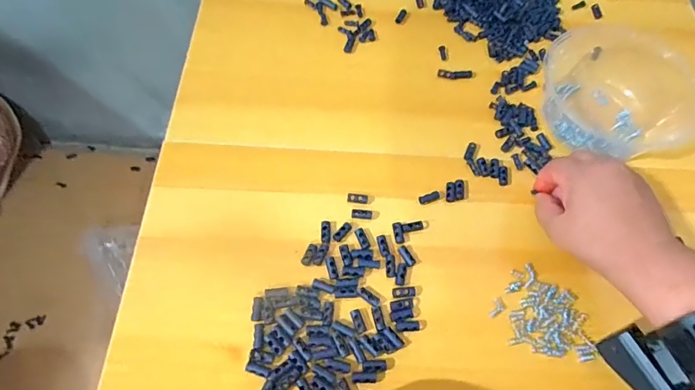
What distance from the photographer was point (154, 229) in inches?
14.66

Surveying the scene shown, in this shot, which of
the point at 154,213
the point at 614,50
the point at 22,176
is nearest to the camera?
the point at 154,213

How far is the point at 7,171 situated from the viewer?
2.918ft

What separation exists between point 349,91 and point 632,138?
0.286 m

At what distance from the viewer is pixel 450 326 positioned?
1.152 ft

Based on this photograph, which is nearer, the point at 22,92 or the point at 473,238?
the point at 473,238

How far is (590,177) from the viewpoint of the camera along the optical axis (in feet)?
1.063

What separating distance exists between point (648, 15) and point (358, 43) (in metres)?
0.350

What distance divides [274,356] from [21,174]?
34.28 inches

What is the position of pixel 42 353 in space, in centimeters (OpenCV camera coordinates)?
(-58.8, 30.7, 84.7)

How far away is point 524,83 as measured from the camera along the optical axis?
46.3 centimetres

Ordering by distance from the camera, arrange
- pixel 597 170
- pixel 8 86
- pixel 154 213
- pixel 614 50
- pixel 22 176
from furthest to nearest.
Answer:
pixel 22 176, pixel 8 86, pixel 614 50, pixel 154 213, pixel 597 170

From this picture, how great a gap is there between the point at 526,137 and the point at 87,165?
3.050ft

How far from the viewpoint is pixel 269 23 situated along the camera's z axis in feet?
1.582

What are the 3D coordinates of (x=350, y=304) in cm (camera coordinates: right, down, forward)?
(0.3, 8.7, 35.1)

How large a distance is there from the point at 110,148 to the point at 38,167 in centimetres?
14.2

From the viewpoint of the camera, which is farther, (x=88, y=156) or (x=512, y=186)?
(x=88, y=156)

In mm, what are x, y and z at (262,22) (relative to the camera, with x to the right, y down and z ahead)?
(-94, -190, 482)

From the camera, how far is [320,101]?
17.35 inches

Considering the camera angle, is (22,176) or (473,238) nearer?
(473,238)

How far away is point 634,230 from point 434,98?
0.729 ft

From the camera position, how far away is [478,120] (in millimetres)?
442

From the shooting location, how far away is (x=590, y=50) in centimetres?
49.4
